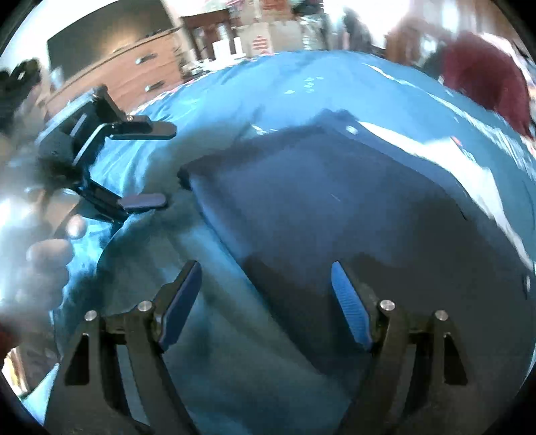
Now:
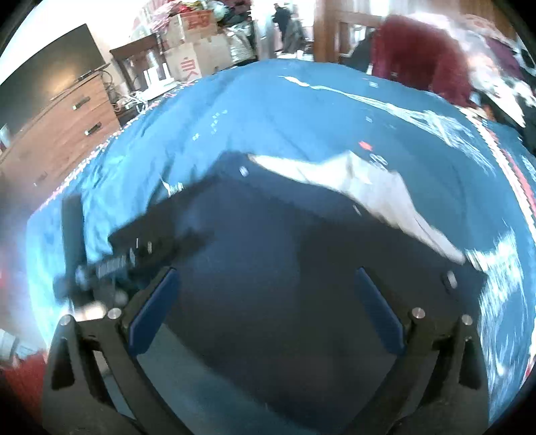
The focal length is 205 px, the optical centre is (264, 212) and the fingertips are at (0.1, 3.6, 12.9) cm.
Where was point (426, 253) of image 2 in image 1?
[510, 254]
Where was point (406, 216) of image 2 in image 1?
[498, 211]
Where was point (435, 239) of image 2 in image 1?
[515, 243]
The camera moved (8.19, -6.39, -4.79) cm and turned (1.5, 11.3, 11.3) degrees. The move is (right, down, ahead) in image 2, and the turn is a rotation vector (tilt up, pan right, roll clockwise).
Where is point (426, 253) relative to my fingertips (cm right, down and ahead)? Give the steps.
In image 1: (510, 254)
Lens distortion: too large to triangulate
Depth ≈ 19.9 cm
Right of the camera ≈ 21.0 cm
Down from the camera ≈ 5.2 cm
From the fingertips = (right, down, depth) − fingertips = (21.0, 5.2, 19.9) − (0.1, 3.6, 12.9) = (20.9, 1.6, 7.0) cm
Between the fingers? no
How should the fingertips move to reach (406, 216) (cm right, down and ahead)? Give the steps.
In image 1: (498, 211)
Lens distortion: too large to triangulate
Depth ≈ 24.0 cm
Right of the camera ≈ 20.2 cm
Down from the camera ≈ 0.5 cm
From the fingertips = (right, down, depth) − fingertips = (20.2, 0.5, 24.0) − (0.1, 3.6, 12.9) = (20.1, -3.1, 11.1) cm
Between the fingers? no
